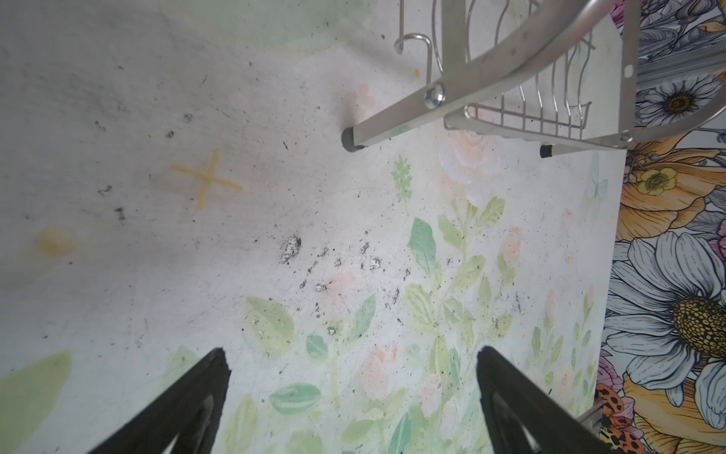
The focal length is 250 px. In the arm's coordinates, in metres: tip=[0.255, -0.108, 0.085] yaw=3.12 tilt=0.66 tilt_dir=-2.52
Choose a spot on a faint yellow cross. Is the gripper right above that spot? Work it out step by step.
Faint yellow cross: at (208, 177)
Spot straight below the gripper: (289, 293)
Error right in the image ≈ -0.041 m
Error up in the image ≈ 0.067 m
Image right, in the arm's axes = (cos(yaw), sin(yaw)) = (cos(3.12), sin(3.12)) = (-1.000, 0.022)
Image up, in the arm's axes = (-sin(yaw), cos(yaw)) = (-0.022, -1.000)
Move = error right · image right + error up · image up = -0.041 · (-1.000, 0.022) + 0.067 · (-0.022, -1.000) = (0.040, -0.068) m
New position = tip + move = (0.255, -0.108) + (0.040, -0.068) = (0.295, -0.176) m
Distance to move = √(0.040² + (-0.068)²) = 0.079 m
Lined up (within 0.02 m)? 0.079 ≥ 0.02, so no
